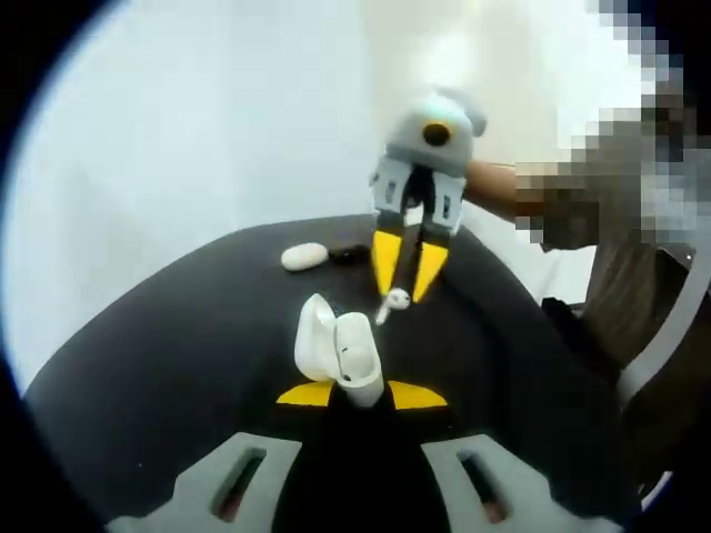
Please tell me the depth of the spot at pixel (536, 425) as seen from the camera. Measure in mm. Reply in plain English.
The distance between the lens and the spot at pixel (536, 425) is 78 mm.
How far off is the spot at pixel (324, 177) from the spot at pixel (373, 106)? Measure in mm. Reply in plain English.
The estimated distance from the spot at pixel (324, 177) to the spot at pixel (373, 106) is 257 mm.
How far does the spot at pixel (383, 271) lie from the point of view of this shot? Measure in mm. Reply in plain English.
Relative to the camera, the spot at pixel (383, 271) sits at a depth of 179 mm.
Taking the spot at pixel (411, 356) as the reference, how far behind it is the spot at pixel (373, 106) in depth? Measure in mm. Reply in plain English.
The extra depth of the spot at pixel (373, 106) over the spot at pixel (411, 356) is 393 mm.
